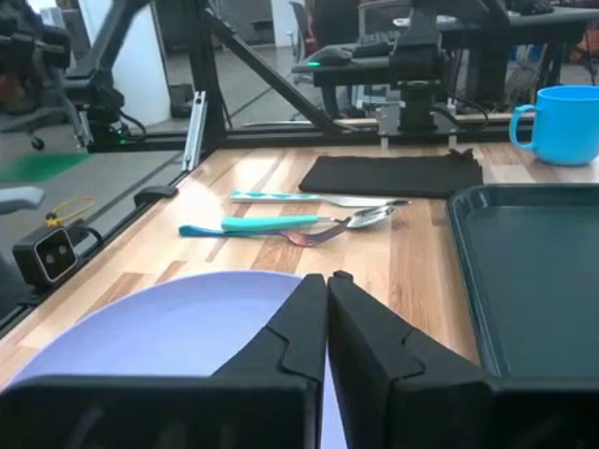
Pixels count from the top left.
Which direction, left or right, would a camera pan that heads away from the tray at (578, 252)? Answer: left
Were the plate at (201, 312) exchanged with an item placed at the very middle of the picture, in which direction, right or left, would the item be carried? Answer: left
